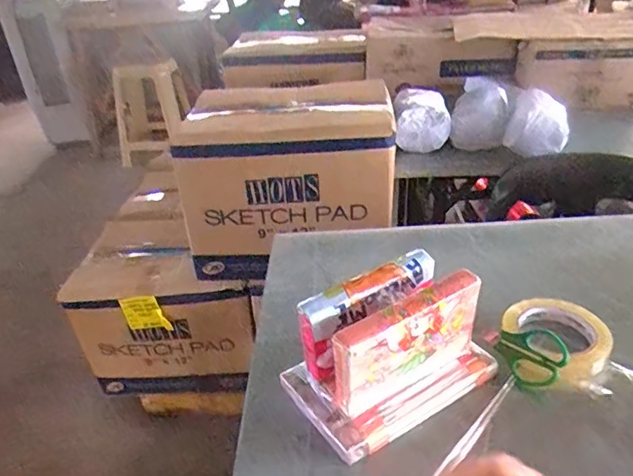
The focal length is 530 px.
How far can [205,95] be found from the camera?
1431mm

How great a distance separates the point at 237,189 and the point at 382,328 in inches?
31.92

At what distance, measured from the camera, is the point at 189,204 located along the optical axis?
1242mm

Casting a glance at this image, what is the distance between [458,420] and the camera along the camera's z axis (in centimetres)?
52.5

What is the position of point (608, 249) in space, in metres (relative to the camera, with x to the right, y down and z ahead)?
(0.394, 0.016, 0.719)

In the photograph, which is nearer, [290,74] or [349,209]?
[349,209]

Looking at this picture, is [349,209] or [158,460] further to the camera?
[158,460]

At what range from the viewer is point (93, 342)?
1495 millimetres

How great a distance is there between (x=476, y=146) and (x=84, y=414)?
53.66 inches

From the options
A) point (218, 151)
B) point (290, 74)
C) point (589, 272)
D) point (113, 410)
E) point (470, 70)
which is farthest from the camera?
point (290, 74)

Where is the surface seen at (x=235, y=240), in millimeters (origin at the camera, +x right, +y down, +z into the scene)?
(-196, 6, 1299)

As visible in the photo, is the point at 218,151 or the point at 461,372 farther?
the point at 218,151

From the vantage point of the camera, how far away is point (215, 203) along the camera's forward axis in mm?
1242

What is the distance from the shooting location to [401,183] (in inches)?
53.24

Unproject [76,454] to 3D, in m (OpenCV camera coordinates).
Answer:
(-0.718, 0.646, 1.591)

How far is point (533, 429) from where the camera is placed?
1.565 feet

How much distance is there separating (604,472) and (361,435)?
202 millimetres

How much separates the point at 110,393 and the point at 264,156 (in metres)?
0.92

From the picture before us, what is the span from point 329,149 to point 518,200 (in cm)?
46.3

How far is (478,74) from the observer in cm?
178.2

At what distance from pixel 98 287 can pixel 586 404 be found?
4.131 ft

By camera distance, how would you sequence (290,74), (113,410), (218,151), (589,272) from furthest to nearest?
(290,74), (113,410), (218,151), (589,272)

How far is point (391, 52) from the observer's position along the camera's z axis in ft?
6.08
